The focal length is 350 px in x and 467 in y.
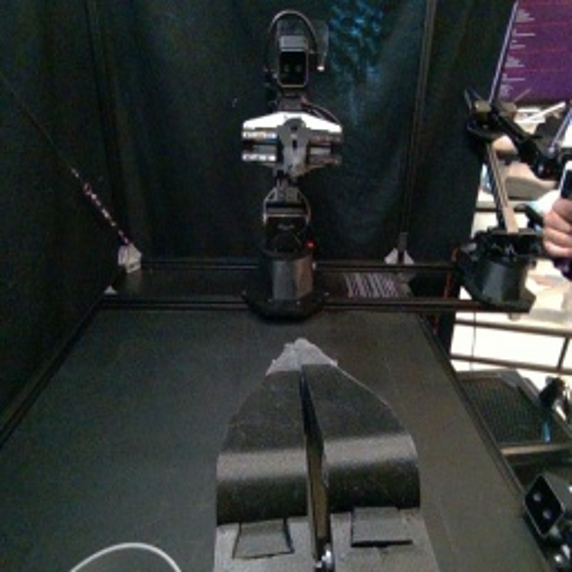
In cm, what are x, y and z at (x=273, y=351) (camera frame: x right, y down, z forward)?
(-2.4, 9.7, 68.9)

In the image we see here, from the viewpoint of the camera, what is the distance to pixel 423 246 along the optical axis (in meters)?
1.06

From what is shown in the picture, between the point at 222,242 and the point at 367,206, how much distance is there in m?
0.44

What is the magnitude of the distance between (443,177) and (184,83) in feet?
2.45

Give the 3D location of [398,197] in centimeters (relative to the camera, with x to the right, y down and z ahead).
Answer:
(32.6, -19.1, 100.8)

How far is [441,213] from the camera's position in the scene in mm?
1026

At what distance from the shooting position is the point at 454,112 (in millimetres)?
943

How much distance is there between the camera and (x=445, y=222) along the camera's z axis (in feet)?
3.39

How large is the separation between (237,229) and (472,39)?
28.80 inches

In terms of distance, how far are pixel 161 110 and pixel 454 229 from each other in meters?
0.88

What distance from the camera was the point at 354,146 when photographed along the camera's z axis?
0.97 metres

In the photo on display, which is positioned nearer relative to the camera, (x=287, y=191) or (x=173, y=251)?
(x=287, y=191)

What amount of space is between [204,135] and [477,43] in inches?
29.13

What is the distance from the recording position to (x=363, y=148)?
3.181 ft

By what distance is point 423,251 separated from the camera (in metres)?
1.06

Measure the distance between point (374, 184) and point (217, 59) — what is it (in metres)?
0.49

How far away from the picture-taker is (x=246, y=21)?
881 millimetres

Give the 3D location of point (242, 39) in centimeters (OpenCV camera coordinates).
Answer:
(-11.2, -47.5, 89.4)

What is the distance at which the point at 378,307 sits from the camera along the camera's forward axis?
2.711 ft
